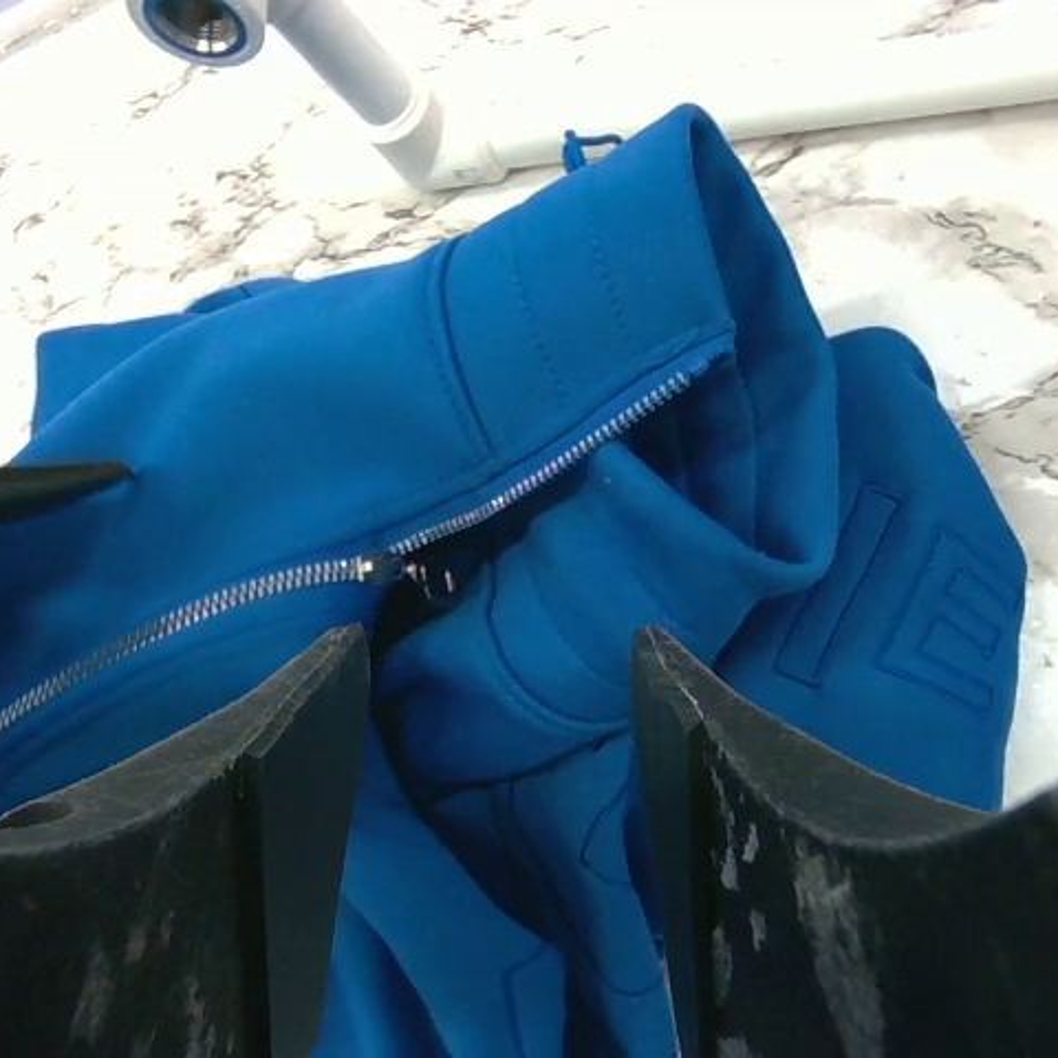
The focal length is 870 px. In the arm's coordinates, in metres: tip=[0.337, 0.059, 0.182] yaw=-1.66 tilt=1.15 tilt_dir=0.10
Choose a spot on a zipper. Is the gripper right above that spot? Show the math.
Zipper: at (382, 567)
Where the gripper would land: (614, 677)
Error right in the picture ~ -0.058 m
Error up in the picture ~ 0.030 m
Picture right, in the arm's axes = (cos(yaw), sin(yaw)) = (cos(-1.66), sin(-1.66)) = (-0.089, -0.996)
Picture up, in the arm's axes = (-sin(yaw), cos(yaw)) = (0.996, -0.089)
Move = error right * picture right + error up * picture up = -0.058 * (-0.089, -0.996) + 0.030 * (0.996, -0.089) = (0.035, 0.055) m
Goal = tip + move = (0.337, 0.059) + (0.035, 0.055) = (0.372, 0.114) m
Distance to move = sqrt(0.035**2 + 0.055**2) = 0.065 m
Lined up (within 0.02 m)? 0.065 >= 0.02, so no
